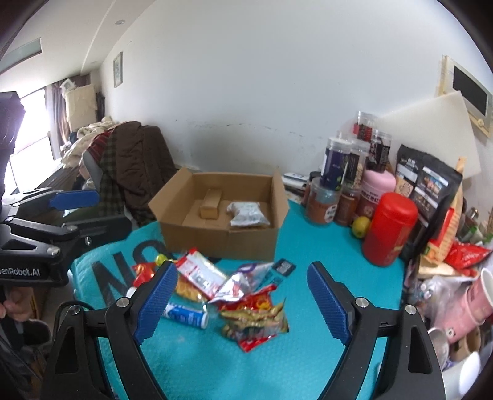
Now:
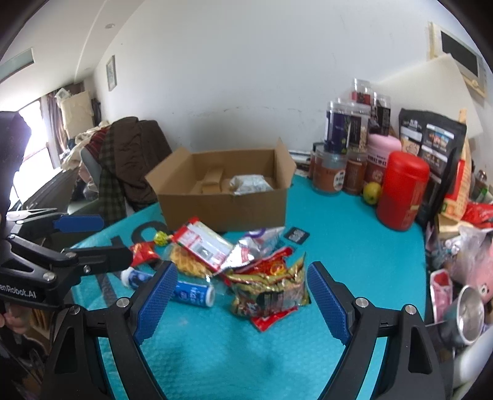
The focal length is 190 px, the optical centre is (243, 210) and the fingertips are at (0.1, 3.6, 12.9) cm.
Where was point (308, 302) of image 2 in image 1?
[286, 330]
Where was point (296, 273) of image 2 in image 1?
[276, 313]
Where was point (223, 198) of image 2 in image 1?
[220, 233]
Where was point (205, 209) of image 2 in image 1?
[203, 239]
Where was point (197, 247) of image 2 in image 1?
[194, 277]
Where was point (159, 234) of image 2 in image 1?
[159, 256]
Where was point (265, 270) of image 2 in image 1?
[252, 302]
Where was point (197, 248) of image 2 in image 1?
[195, 277]
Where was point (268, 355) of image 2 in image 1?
[250, 371]
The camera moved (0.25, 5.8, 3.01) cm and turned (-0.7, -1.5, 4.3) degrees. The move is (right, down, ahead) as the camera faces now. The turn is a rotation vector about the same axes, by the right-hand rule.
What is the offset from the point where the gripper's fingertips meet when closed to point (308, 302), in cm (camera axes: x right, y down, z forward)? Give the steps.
Match in image 1: (286, 330)
Lens distortion: too large to triangulate
Depth ~ 21.4 cm
Right of the camera ~ 8.4 cm
Down from the camera ~ 11.8 cm
Offset = (right, down, depth) - fingertips = (8.4, 11.8, 21.4) - (0.1, 3.6, 12.9) = (8.3, 8.2, 8.5) cm
Would closing now pinch that exact spot? no
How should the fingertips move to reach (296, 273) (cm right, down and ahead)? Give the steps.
Match in image 1: (276, 313)
Lens distortion: too large to triangulate
Depth ~ 17.4 cm
Right of the camera ~ 5.3 cm
Down from the camera ~ 6.2 cm
Offset = (right, down, depth) - fingertips = (5.3, 6.2, 17.4) - (0.1, 3.6, 12.9) = (5.2, 2.6, 4.5) cm
Would closing now pinch that exact spot? no
